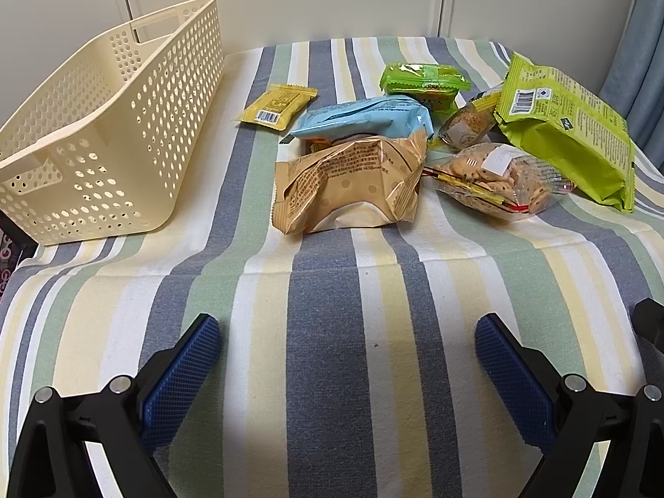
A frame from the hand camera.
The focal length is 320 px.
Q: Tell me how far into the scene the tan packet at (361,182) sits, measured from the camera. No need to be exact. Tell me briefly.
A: The camera is 18 centimetres from the tan packet at (361,182).
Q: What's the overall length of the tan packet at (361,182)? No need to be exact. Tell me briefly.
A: My estimate is 9 centimetres.
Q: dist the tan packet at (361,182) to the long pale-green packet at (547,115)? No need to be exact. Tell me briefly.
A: roughly 14 centimetres
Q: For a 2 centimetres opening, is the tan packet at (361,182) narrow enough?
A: no
